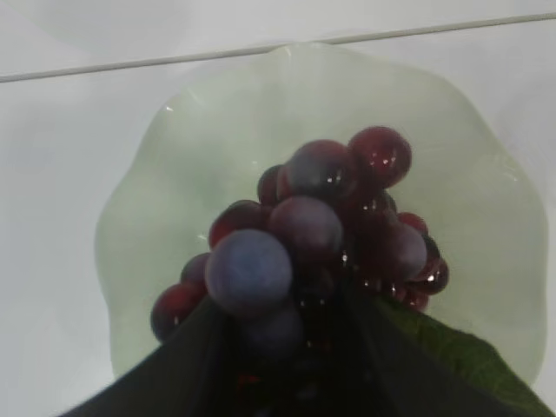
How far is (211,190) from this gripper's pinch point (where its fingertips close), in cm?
15.1

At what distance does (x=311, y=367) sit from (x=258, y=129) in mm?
183

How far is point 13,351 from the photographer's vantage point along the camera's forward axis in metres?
0.255

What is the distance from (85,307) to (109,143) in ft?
0.335

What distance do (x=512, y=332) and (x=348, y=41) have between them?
0.198m

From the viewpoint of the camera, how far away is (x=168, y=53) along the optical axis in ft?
0.934

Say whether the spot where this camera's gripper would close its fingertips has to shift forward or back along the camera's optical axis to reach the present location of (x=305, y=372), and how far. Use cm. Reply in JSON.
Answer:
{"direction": "back", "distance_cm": 2.5}

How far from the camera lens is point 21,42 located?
11.38 inches

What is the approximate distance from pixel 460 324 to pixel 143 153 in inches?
8.21

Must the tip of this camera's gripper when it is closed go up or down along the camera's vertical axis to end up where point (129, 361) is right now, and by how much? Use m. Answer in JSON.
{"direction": "down", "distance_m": 0.066}

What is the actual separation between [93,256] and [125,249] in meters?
0.020

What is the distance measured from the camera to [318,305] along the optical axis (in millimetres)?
100

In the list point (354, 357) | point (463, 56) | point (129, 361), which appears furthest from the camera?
point (463, 56)

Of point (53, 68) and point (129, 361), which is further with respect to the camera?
point (53, 68)

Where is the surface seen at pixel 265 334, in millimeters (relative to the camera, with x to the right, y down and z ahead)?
(-3, 30, 91)

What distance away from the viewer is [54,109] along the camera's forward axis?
280mm

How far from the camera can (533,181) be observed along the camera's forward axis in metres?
0.262

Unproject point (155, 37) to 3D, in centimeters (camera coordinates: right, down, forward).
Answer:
(-8.2, -10.4, 28.7)

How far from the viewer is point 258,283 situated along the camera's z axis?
85 mm

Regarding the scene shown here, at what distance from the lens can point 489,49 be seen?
27.8 centimetres

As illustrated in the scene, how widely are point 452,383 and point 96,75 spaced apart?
281 mm

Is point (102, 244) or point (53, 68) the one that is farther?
point (53, 68)

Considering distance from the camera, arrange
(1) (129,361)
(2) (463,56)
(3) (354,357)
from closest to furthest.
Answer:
(3) (354,357), (1) (129,361), (2) (463,56)

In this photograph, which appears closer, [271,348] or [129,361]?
[271,348]

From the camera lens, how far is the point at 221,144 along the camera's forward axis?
0.857 ft

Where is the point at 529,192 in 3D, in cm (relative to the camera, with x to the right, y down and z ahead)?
(14.8, -0.1, 25.4)

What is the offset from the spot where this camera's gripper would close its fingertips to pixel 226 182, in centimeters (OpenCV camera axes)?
(-3.4, -3.9, 14.0)
